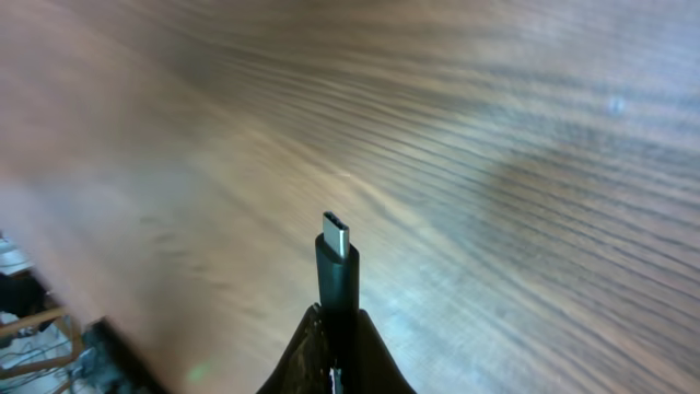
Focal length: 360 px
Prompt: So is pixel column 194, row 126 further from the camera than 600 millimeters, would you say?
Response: no

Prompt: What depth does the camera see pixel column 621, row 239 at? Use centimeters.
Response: 18.5 centimeters

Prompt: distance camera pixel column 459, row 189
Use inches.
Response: 8.8 inches

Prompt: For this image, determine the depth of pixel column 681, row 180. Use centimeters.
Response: 16.9 centimeters

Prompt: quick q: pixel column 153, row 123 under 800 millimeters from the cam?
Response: yes

